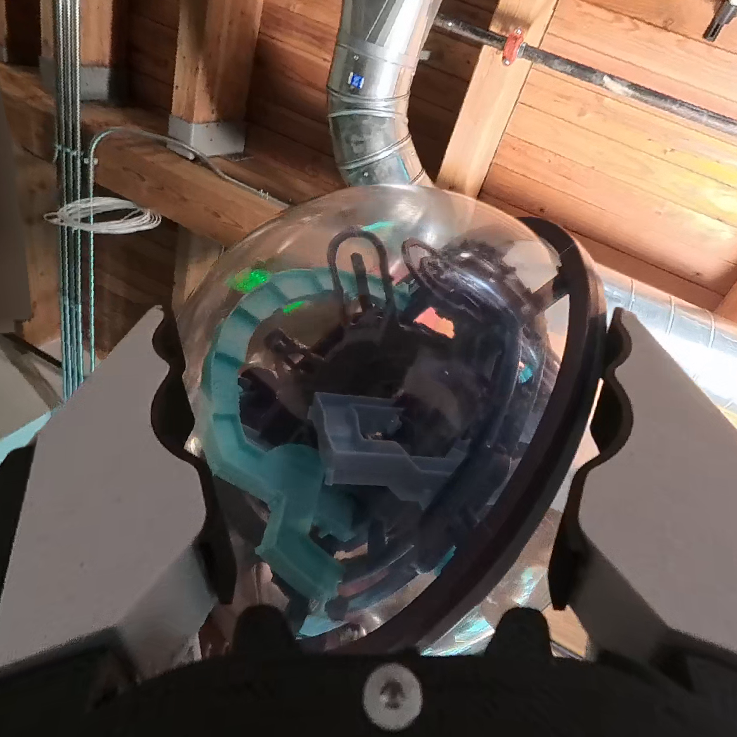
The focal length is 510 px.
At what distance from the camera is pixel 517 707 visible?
5.0cm

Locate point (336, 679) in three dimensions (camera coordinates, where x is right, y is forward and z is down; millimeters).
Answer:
(-3, 53, 31)

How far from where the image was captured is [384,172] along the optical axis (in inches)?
61.96

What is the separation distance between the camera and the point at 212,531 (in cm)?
7.4

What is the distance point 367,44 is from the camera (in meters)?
1.407

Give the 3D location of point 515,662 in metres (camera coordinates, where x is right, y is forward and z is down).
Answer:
(0.015, 0.054, 0.030)

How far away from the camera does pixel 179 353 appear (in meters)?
0.118

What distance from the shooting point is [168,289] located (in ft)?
10.591

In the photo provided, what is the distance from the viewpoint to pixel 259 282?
153 millimetres

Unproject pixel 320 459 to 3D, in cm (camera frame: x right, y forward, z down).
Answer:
(-1.2, 13.1, 2.3)

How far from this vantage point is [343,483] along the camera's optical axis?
12.7cm

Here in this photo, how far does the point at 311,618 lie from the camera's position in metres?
0.124
